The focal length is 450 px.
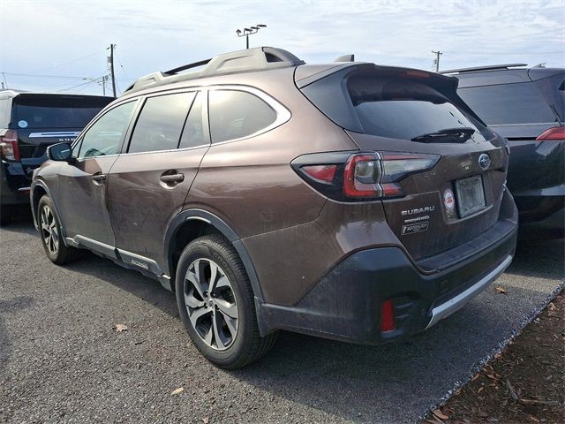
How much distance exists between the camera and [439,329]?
3.26 metres

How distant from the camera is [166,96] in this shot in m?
3.39

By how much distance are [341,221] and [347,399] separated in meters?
1.08

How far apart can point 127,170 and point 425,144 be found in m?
2.17

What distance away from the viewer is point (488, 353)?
2949 millimetres

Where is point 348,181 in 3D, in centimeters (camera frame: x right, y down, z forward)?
(31, -14, 211)

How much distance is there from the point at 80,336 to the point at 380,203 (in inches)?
95.4

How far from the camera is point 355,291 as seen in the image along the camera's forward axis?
2096mm

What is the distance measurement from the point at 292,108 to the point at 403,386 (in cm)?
172

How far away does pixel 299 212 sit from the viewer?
7.27ft

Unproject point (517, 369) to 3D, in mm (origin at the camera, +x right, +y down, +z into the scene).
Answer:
(1461, 979, 2795)

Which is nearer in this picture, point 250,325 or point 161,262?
point 250,325

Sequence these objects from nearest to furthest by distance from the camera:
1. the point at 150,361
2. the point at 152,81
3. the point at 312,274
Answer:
the point at 312,274 → the point at 150,361 → the point at 152,81

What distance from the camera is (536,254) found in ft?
16.1

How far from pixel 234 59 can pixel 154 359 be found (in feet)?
6.79

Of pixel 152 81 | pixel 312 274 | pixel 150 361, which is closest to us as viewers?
pixel 312 274

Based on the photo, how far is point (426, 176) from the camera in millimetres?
2289

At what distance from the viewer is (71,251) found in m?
4.77

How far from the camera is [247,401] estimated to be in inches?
98.6

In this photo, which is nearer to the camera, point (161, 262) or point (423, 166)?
point (423, 166)

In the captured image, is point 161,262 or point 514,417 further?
point 161,262

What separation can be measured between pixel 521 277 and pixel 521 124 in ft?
4.75

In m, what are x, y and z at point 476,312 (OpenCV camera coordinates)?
(1.52, 0.79, 3.53)
